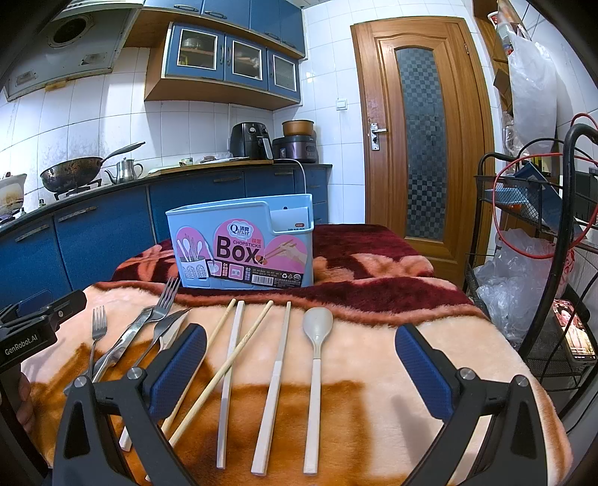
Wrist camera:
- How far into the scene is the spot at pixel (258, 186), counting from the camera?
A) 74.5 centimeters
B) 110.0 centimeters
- B
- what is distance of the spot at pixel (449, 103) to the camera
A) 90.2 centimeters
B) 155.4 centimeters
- A
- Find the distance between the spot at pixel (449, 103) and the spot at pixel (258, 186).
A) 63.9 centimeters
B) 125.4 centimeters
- B
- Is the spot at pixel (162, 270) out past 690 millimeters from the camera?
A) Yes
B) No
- B
